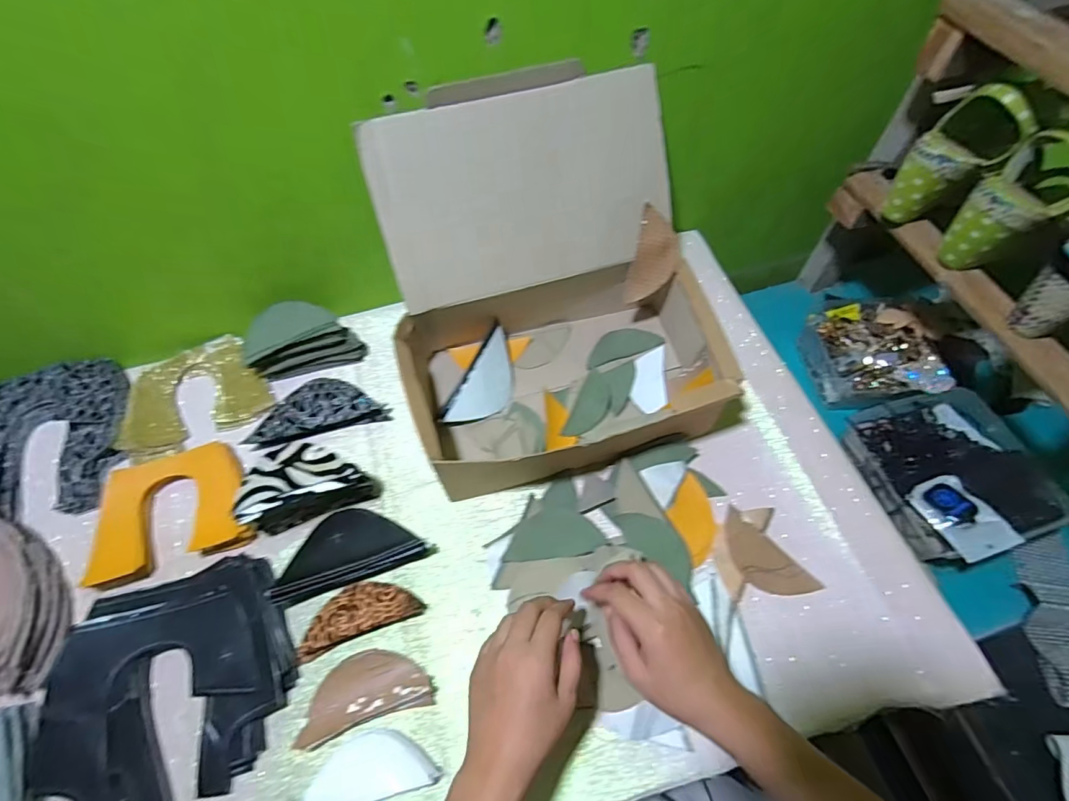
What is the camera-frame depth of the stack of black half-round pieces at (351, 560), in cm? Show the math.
Edge pixels: (272, 598), (427, 543)
Real size across the line of sight ≈ 16.8 cm
Size in the image = √((427 − 272)² + (598 − 543)²) = 164 px
Focal length ≈ 500 px
Depth = focal length × real size ÷ size in the image = 500 × 16.8 ÷ 164 = 51.2 cm
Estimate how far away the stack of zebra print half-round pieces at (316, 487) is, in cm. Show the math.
Edge pixels: (236, 521), (368, 473)
Real size across the line of sight ≈ 14.9 cm
Size in the image = √((368 − 236)² + (521 − 473)²) = 140 px
Depth = focal length × real size ÷ size in the image = 500 × 14.9 ÷ 140 = 53.2 cm
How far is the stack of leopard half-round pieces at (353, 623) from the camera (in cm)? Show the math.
Edge pixels: (297, 653), (422, 601)
Real size across the line of sight ≈ 13.4 cm
Size in the image = √((422 − 297)² + (653 − 601)²) = 135 px
Depth = focal length × real size ÷ size in the image = 500 × 13.4 ÷ 135 = 49.6 cm
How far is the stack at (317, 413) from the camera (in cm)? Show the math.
Edge pixels: (243, 443), (389, 409)
Real size across the line of sight ≈ 18.2 cm
Size in the image = √((389 − 243)² + (443 − 409)²) = 150 px
Depth = focal length × real size ÷ size in the image = 500 × 18.2 ÷ 150 = 60.7 cm
